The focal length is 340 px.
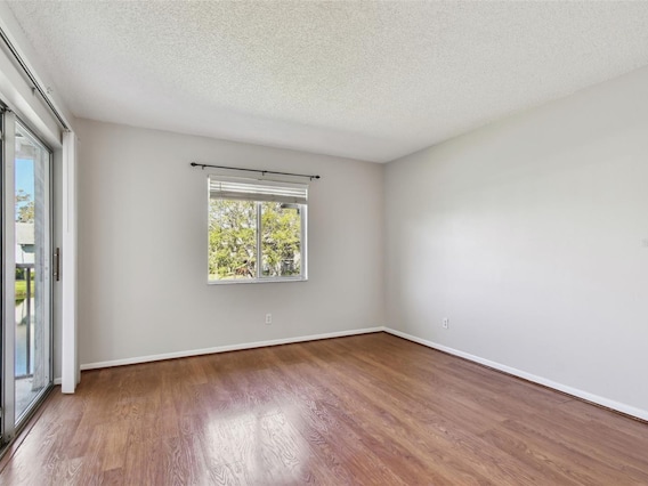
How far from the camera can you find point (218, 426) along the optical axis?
2349mm

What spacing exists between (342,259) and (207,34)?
3.29m

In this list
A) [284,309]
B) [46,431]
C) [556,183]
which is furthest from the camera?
[284,309]

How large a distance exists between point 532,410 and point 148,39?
3772mm

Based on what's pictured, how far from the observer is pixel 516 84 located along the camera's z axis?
2.79 metres

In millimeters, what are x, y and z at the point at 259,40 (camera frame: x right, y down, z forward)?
(-415, -1300, 2171)

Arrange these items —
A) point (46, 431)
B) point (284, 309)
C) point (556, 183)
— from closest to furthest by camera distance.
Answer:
point (46, 431) → point (556, 183) → point (284, 309)

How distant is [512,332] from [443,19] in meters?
2.83

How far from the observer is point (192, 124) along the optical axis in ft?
11.7

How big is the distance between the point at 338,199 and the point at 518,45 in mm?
2866

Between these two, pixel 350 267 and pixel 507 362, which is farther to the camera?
pixel 350 267

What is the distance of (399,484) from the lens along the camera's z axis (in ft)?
5.85

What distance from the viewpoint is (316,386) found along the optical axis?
3.05 m

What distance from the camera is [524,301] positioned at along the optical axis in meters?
3.28

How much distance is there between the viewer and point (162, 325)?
371 cm

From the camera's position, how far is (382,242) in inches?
204

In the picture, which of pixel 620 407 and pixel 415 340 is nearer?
pixel 620 407

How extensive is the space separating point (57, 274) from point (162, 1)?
8.01 feet

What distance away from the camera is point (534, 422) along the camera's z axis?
95.8 inches

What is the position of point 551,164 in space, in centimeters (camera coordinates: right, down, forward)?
(204, -70, 308)

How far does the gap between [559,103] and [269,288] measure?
3.54 meters

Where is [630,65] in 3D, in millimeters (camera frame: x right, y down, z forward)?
(2228, -1291, 2508)
